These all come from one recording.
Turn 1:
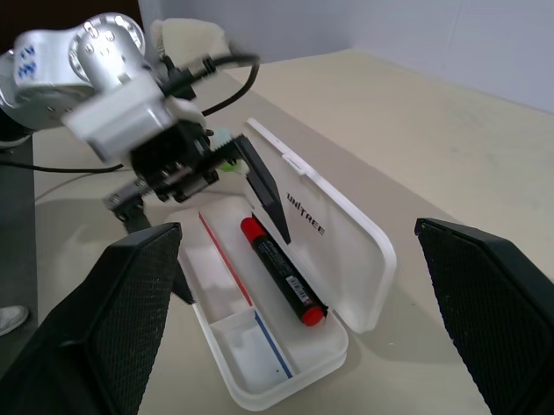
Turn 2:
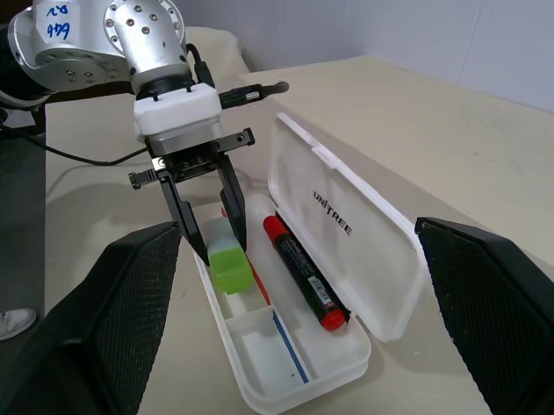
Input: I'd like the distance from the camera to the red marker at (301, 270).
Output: 0.262 meters.
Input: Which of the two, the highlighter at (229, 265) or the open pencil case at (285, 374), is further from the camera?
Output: The highlighter.
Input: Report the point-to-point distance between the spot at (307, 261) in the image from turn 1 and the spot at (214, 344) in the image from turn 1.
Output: 0.097 meters.
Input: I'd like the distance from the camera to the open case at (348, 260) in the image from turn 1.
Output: 0.226 meters.
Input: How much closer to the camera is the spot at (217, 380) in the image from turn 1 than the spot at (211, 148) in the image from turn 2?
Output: 0.045 meters.
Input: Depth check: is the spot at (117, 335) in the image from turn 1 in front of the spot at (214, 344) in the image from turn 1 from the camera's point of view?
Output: Yes.
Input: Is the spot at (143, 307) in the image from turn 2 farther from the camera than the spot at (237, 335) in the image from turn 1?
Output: No.
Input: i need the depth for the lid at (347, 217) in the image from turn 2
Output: 0.246 meters.
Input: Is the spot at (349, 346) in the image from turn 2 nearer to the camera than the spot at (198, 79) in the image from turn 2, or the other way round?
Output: The spot at (349, 346) in the image from turn 2.
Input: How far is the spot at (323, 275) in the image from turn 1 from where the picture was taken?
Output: 0.265 meters.
